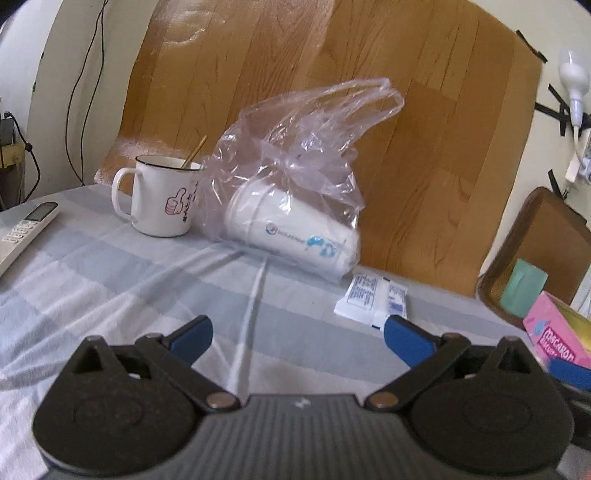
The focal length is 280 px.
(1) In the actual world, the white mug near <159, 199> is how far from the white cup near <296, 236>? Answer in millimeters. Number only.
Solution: 168
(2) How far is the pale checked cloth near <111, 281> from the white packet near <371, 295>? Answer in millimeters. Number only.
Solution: 266
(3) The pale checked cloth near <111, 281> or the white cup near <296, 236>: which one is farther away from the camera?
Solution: white cup
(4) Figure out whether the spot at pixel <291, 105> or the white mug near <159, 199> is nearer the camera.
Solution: white mug near <159, 199>
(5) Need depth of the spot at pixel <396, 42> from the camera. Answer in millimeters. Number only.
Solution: 326
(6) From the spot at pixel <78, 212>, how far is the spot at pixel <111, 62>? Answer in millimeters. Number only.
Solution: 364
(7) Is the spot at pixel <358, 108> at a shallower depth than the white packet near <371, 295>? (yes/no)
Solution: no
